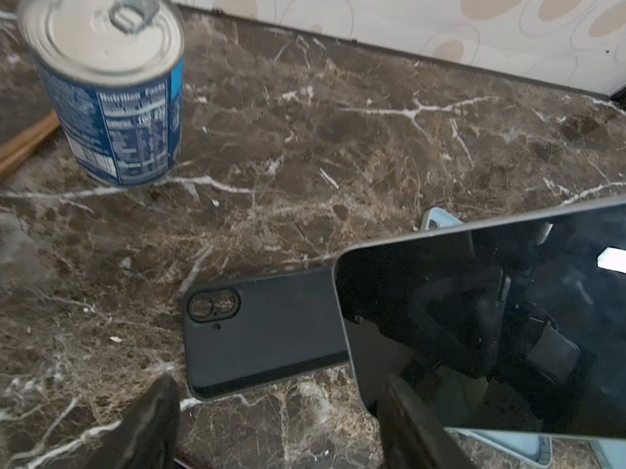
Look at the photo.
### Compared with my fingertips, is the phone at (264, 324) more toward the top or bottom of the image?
Top.

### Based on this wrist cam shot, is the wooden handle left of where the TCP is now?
Yes.

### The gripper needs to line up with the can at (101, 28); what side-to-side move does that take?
9.9 centimetres to the left.

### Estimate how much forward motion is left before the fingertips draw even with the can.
Around 15.0 centimetres.

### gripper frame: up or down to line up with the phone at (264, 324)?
Down.

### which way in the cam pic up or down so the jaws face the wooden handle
Up.

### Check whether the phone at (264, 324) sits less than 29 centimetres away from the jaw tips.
Yes.

